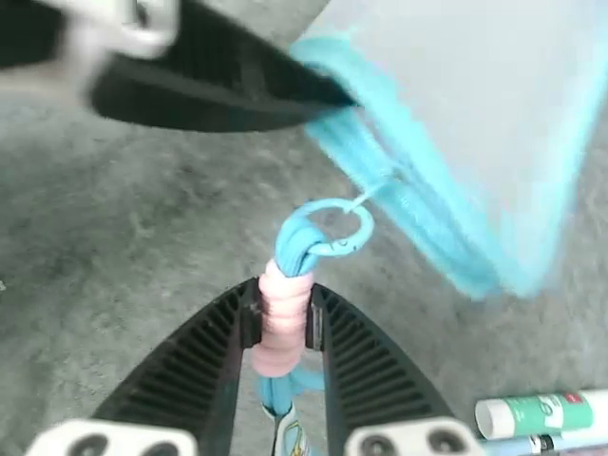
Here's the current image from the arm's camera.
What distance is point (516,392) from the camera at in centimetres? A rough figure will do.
24 cm
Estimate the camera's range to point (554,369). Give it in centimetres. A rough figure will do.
25 cm
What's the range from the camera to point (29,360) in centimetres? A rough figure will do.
21 cm
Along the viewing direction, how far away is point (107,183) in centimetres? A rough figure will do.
21 cm
